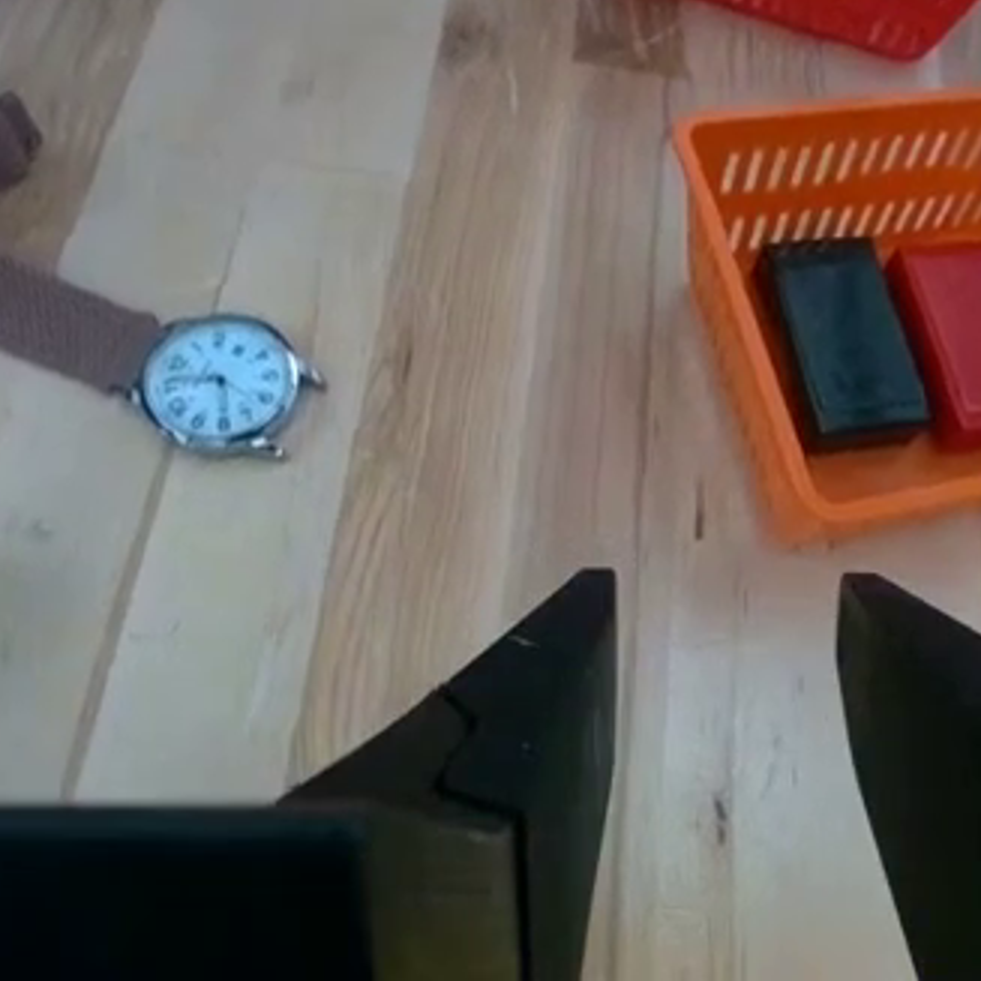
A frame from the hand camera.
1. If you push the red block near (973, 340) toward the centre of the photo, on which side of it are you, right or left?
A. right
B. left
A. right
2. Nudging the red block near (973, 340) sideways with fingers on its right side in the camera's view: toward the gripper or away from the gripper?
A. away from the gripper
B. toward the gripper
B. toward the gripper
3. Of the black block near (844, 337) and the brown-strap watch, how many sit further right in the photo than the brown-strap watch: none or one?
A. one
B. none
A. one
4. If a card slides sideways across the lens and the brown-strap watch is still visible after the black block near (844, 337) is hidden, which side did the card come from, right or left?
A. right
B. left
A. right
